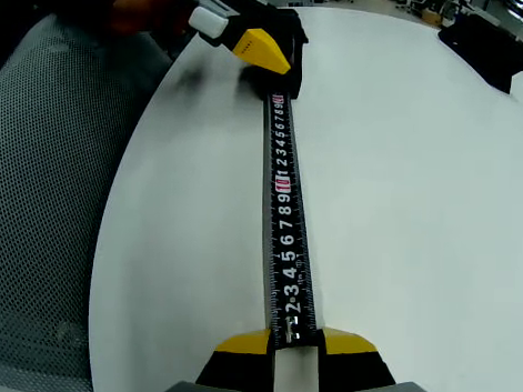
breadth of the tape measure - 2.3 cm
